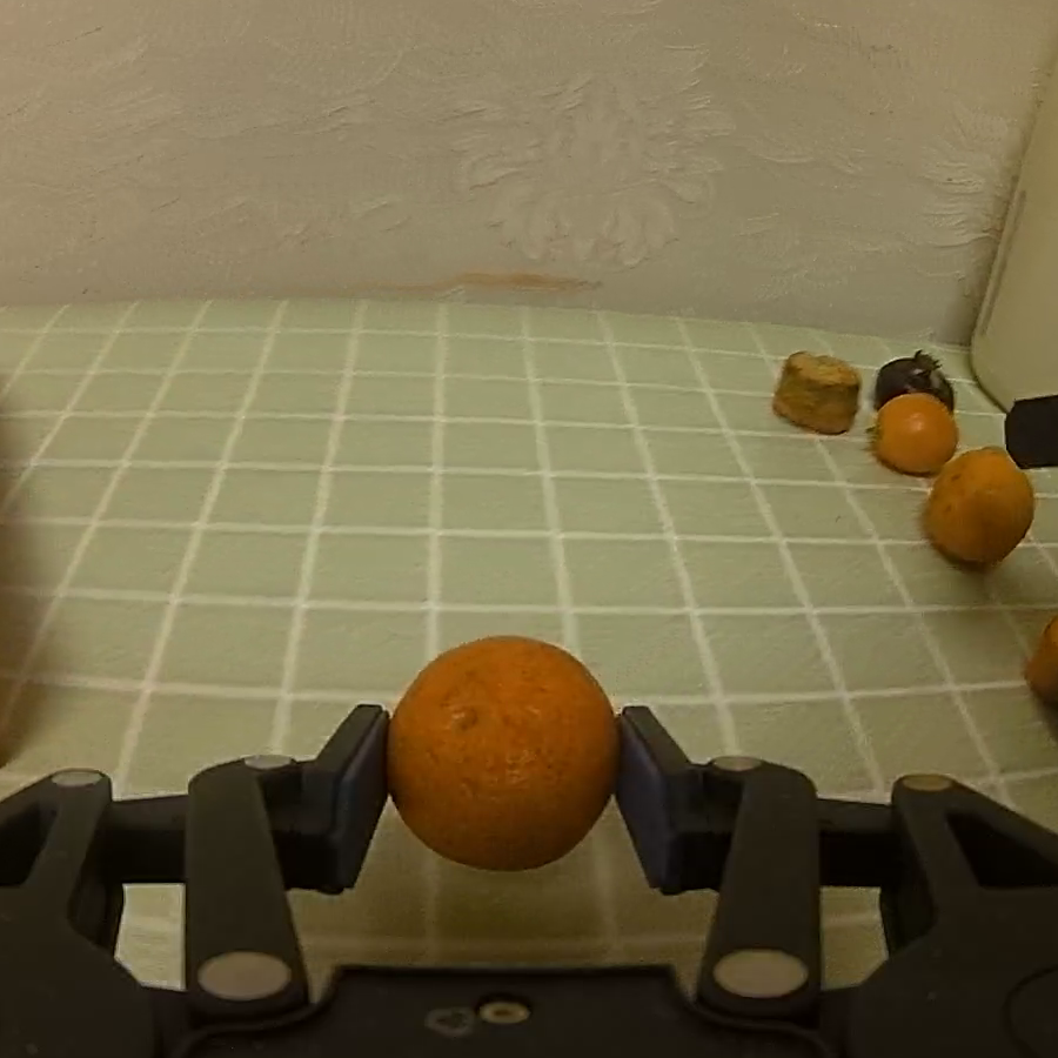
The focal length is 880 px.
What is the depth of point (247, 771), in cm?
10.1
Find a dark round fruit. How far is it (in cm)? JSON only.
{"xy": [909, 375], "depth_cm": 35.0}
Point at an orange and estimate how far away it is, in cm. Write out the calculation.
Position in the image: (503, 736)
Edges: (502, 636), (502, 870)
Size in pixels = 870 - 636 = 234 px
Actual size ~ 3.8 cm
Distance = focal length * actual size / size in pixels = 880 * 3.8 / 234 = 14.3 cm
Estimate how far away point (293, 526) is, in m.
0.27
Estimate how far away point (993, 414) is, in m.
0.38
